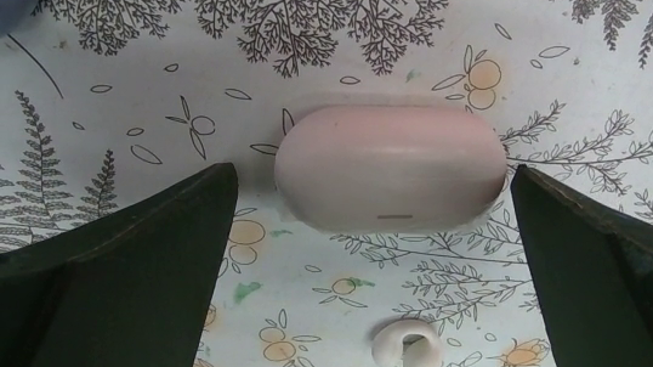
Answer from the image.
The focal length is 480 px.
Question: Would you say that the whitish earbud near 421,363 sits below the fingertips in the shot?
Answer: yes

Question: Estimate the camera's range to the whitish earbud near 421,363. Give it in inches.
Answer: 7.2in

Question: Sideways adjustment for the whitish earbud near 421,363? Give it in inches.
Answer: 0.7in to the right

